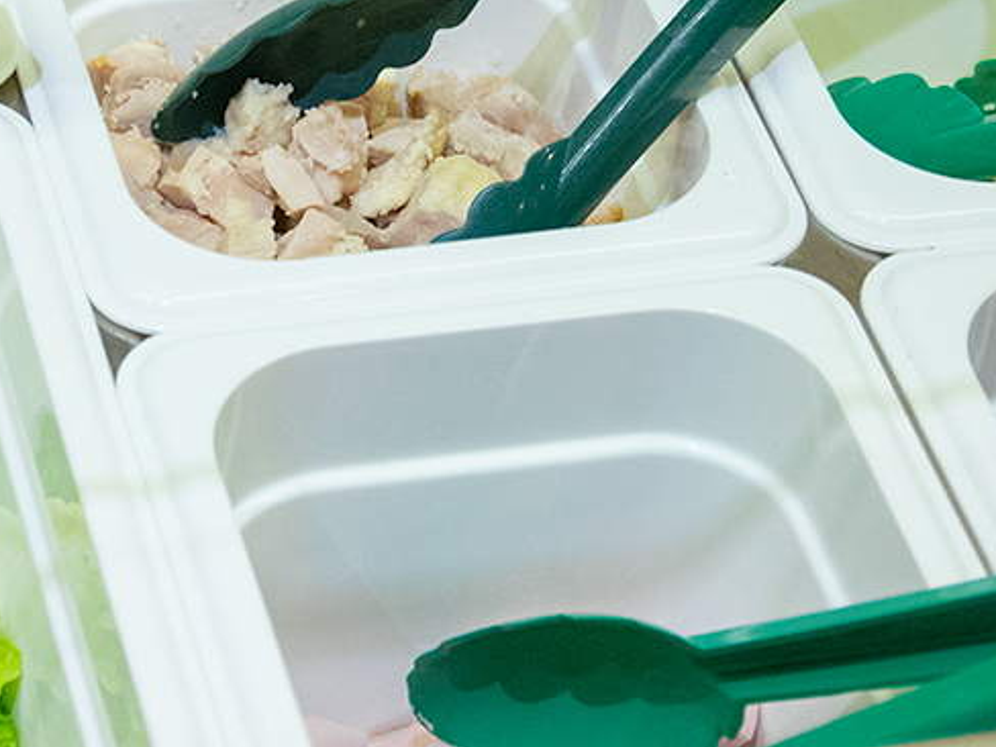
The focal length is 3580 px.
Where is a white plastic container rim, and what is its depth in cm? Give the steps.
Position in the image: (219, 556)
Opposite edges: (168, 548), (880, 364)
Size in pixels = sqrt((880 - 168)^2 + (548 - 364)^2) = 735 px
Actual size ≈ 16.1 cm
Depth = focal length * actual size / size in pixels = 3580 * 16.1 / 735 = 78.4 cm
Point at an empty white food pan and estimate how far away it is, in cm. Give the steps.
Position in the image: (521, 486)
Opposite edges: (176, 537), (911, 427)
Size in pixels = sqrt((911 - 176)^2 + (537 - 427)^2) = 743 px
Actual size ≈ 17.1 cm
Depth = focal length * actual size / size in pixels = 3580 * 17.1 / 743 = 82.4 cm
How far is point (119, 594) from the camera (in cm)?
75.0
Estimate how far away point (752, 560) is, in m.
0.836
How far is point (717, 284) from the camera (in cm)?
82.0
